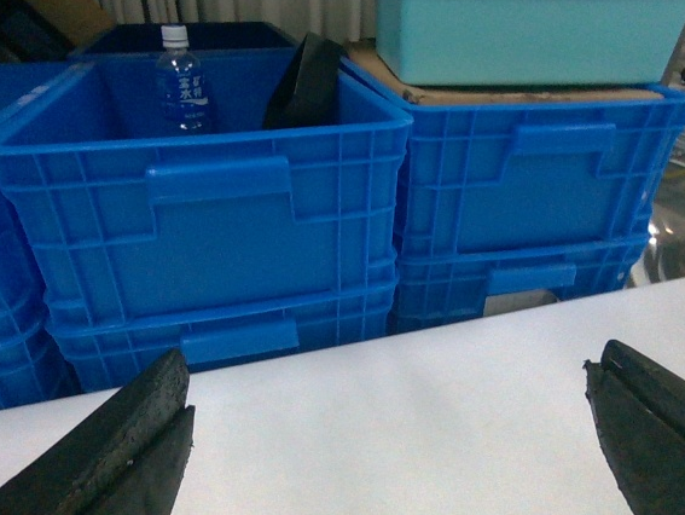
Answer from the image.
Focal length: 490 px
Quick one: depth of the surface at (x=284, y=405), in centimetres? 40.5 centimetres.
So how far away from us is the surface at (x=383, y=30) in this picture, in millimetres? 567 millimetres.
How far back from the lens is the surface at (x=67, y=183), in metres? 0.347 metres.
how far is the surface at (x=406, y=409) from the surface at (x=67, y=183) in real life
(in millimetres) 309 millimetres.
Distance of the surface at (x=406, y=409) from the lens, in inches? 15.9 inches.
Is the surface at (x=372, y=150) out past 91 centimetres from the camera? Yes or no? No.
